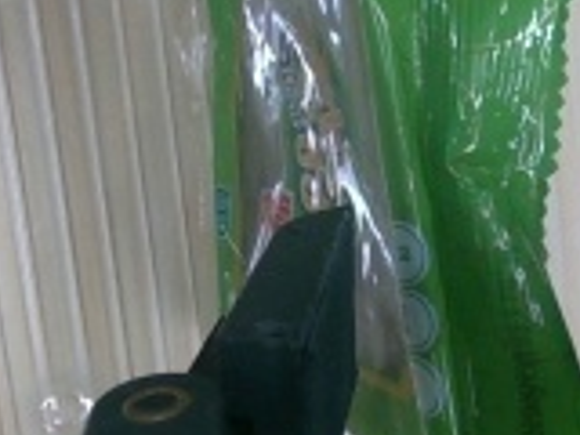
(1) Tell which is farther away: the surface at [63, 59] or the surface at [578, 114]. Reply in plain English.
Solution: Between the surface at [63, 59] and the surface at [578, 114], the one lying at greater depth is the surface at [578, 114].
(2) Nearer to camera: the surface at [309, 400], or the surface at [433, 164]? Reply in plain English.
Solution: Looking at the surface at [309, 400] and the surface at [433, 164], the camera sits closer to the surface at [309, 400].
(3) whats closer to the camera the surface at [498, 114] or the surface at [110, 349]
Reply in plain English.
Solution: Between the surface at [498, 114] and the surface at [110, 349], the one closer to the camera is the surface at [498, 114].
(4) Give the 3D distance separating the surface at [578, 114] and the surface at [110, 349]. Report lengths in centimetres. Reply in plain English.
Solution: The surface at [110, 349] lies at a distance from the surface at [578, 114] of about 17.0 cm.
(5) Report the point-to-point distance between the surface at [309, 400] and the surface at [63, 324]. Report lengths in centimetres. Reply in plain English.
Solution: distance from the surface at [309, 400] to the surface at [63, 324] is roughly 17.2 cm
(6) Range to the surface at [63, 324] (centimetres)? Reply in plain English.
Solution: The surface at [63, 324] is at a depth of 23.3 cm.
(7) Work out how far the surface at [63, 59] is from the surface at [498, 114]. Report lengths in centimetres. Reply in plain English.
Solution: Going straight from the surface at [63, 59] to the surface at [498, 114] covers 15.6 cm.
